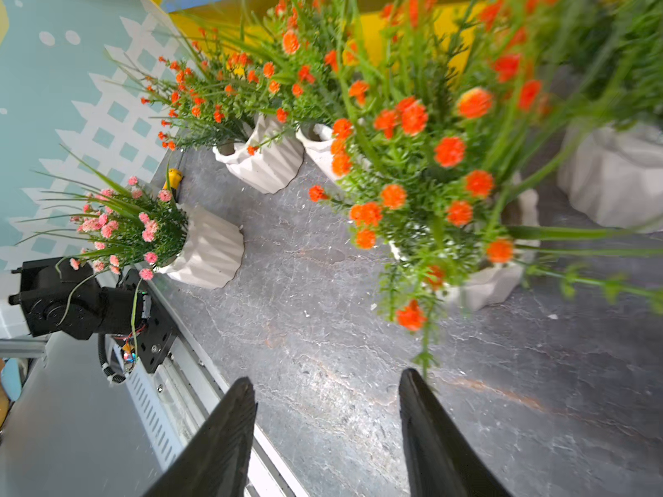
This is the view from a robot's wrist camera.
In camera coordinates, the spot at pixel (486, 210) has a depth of 10.6 cm.
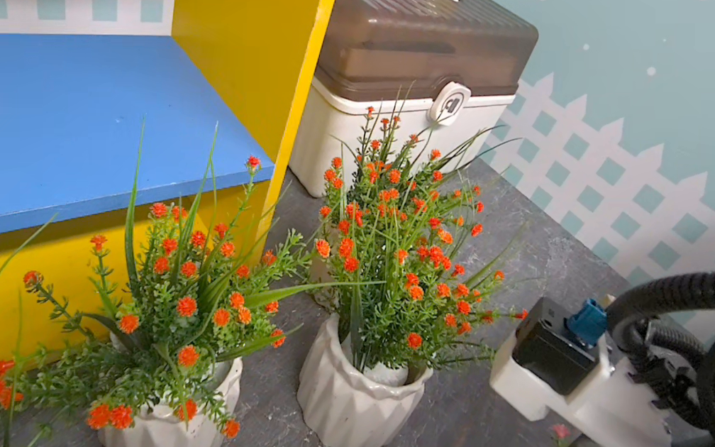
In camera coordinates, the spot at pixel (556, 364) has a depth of 22.8 cm.
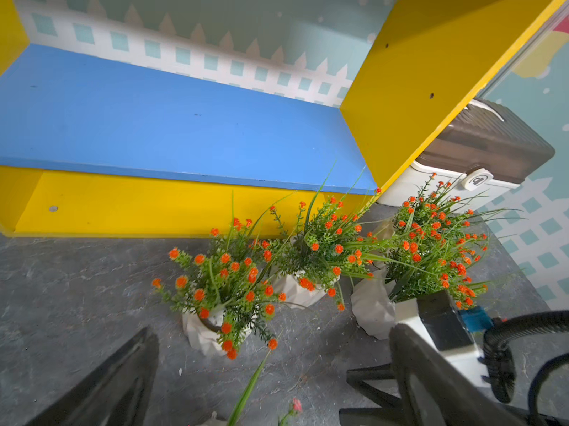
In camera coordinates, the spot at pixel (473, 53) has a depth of 25.5 cm.
